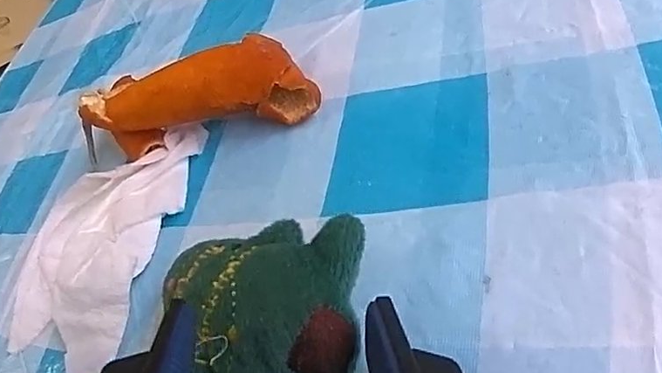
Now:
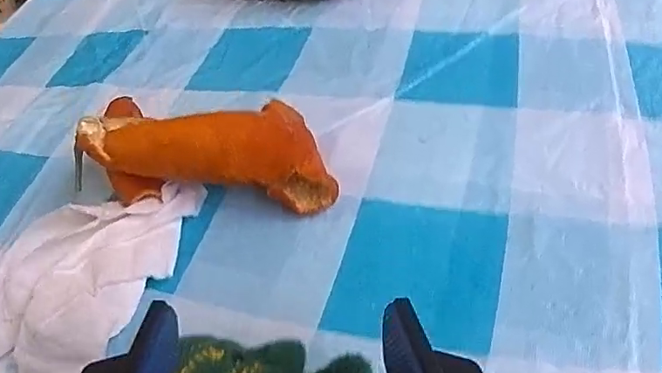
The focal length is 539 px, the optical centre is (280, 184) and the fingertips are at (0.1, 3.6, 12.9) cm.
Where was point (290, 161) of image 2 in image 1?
[268, 76]
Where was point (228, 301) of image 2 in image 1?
[237, 217]
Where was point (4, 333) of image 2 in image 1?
[44, 303]
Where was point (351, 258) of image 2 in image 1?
[343, 149]
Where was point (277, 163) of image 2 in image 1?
[257, 80]
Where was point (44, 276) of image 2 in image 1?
[71, 239]
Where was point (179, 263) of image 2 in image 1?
[189, 197]
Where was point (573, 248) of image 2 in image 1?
[554, 84]
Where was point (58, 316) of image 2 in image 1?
[86, 268]
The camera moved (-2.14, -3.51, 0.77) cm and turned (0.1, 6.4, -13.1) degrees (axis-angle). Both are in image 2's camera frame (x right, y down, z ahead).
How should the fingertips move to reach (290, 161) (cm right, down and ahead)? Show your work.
In image 1: (268, 76)
Lens distortion: small
With the camera's turn undone = (268, 76) rotated by (-0.1, -6.4, 13.1) degrees = (233, 70)
Shift in y = 70 − 161 = -91 px
Pixels from centre = 70 − 184 = -114 px
Depth = (focal length × move down − pixels from centre × move ahead) / shift = (539 × (-3.51) − (-114) × 0.77) / (-91) = (-1891.89 − (-87.78)) / (-91) = -1804.11 / (-91) = 19.8 cm
Right of the camera = (x − centre x) × depth / focal length = (290 − 280) × 19.8 / 539 = 0.4 cm
Down from the camera = (y − centre y) × depth / focal length = (161 − 184) × 19.8 / 539 = -0.8 cm
Offset = (right, down, depth) − fingertips = (0.4, -0.8, 19.8) − (0.1, 3.6, 12.9) = (0.3, -4.4, 6.9) cm
Between the fingers? no
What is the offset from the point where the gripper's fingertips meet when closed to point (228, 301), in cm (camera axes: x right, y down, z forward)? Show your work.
In image 1: (237, 217)
Lens distortion: small
With the camera's turn undone = (237, 217) rotated by (-0.1, -6.4, 13.1) degrees = (170, 201)
Shift in y = 201 − 301 = -100 px
Pixels from centre = 201 − 184 = 17 px
Depth = (focal length × move down − pixels from centre × move ahead) / shift = (539 × (-3.51) − 17 × 0.77) / (-100) = (-1891.89 − 13.09) / (-100) = -1904.98 / (-100) = 19.0 cm
Right of the camera = (x − centre x) × depth / focal length = (228 − 280) × 19.0 / 539 = -1.8 cm
Down from the camera = (y − centre y) × depth / focal length = (301 − 184) × 19.0 / 539 = 4.1 cm
Offset = (right, down, depth) − fingertips = (-1.8, 4.1, 19.0) − (0.1, 3.6, 12.9) = (-1.9, 0.5, 6.1) cm
Between the fingers? no
